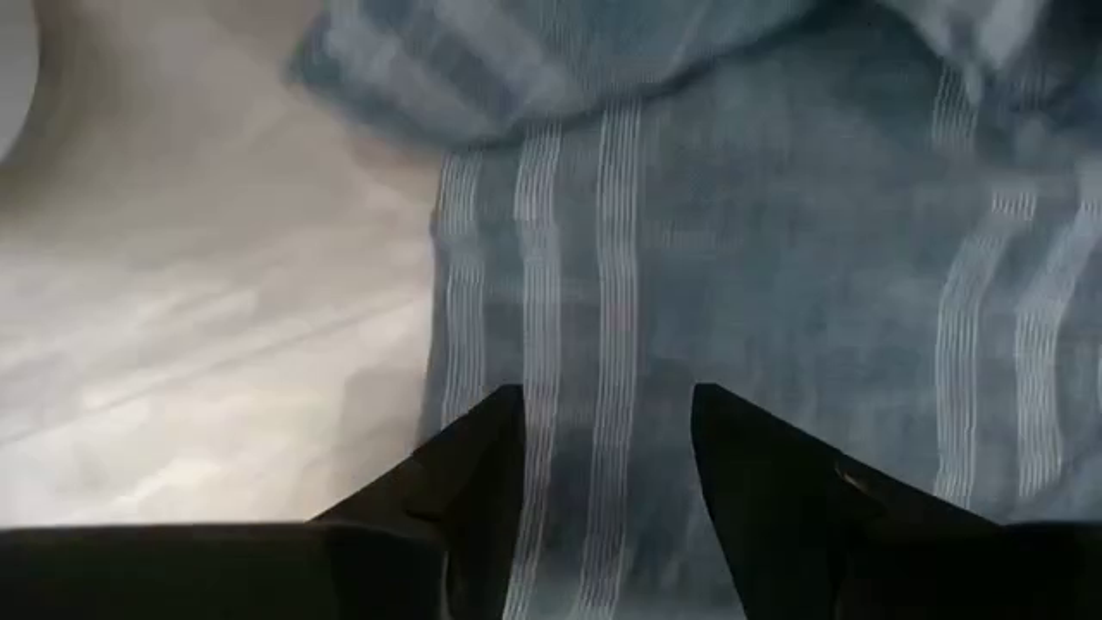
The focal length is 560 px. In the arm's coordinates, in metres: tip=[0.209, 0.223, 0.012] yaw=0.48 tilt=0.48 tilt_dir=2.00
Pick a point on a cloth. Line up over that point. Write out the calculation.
Cloth: at (770, 205)
Spot straight below the gripper: (601, 410)
Error right in the picture ≈ 0.037 m
Error up in the picture ≈ 0.044 m
Picture right, in the arm's axes = (cos(yaw), sin(yaw)) = (cos(0.48), sin(0.48)) = (0.887, 0.462)
Picture up, in the arm's axes = (-sin(yaw), cos(yaw)) = (-0.462, 0.887)
Move = error right × picture right + error up × picture up = 0.037 × (0.887, 0.462) + 0.044 × (-0.462, 0.887) = (0.012, 0.056) m
Goal = tip + move = (0.209, 0.223) + (0.012, 0.056) = (0.221, 0.279) m
Distance to move = √(0.012² + 0.056²) = 0.057 m
Already lined up (within 0.02 m)? 0.057 ≥ 0.02, so no
